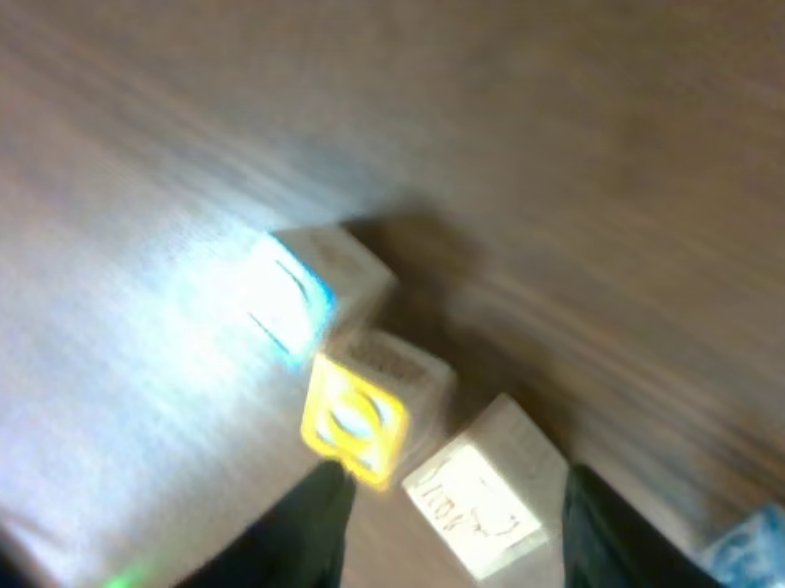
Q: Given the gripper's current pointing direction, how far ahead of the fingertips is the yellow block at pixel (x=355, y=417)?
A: Around 4.6 cm to go.
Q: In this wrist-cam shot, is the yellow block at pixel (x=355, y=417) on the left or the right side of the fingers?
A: I'd say left.
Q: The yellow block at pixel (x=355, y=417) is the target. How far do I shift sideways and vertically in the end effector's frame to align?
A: You'd move 2.6 cm to the left and 2.1 cm down.
